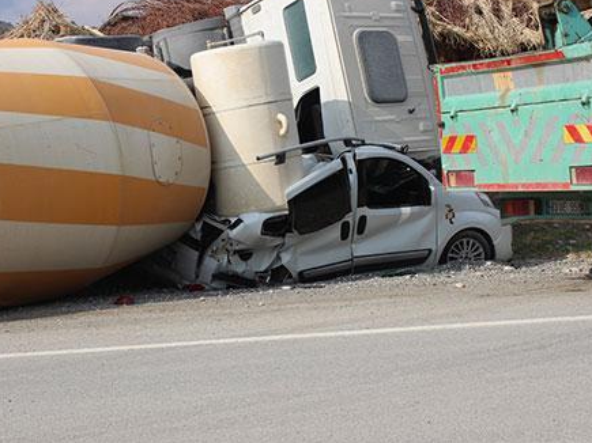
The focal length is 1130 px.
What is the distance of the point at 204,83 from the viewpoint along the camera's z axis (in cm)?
1301

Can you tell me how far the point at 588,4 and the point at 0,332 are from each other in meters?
6.27

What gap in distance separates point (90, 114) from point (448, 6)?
440 inches

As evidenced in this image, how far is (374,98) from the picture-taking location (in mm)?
14675

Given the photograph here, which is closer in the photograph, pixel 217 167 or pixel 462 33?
pixel 217 167

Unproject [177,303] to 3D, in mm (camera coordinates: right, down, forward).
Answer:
(-1225, 852, 11655)

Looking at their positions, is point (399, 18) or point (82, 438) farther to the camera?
point (399, 18)

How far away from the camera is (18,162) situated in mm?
10973

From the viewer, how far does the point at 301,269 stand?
12.8 metres

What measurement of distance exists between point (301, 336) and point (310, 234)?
13.7 feet

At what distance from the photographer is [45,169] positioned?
11166mm

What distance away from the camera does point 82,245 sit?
11.7 metres

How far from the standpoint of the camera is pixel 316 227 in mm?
12797

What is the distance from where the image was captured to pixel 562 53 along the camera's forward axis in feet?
32.0

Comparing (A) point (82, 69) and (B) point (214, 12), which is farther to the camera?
(B) point (214, 12)

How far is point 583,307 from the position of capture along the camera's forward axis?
9.40 meters

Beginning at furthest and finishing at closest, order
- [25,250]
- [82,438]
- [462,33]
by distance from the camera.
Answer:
[462,33], [25,250], [82,438]

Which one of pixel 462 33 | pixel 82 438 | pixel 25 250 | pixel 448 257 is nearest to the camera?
pixel 82 438

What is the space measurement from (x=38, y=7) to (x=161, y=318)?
973 centimetres

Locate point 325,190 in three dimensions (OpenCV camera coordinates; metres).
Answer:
(0.34, -0.35, 12.87)

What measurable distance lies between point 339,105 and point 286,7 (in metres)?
1.59

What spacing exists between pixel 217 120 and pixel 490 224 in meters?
3.63

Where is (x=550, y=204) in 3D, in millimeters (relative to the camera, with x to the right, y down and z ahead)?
(2426, -162, 10822)
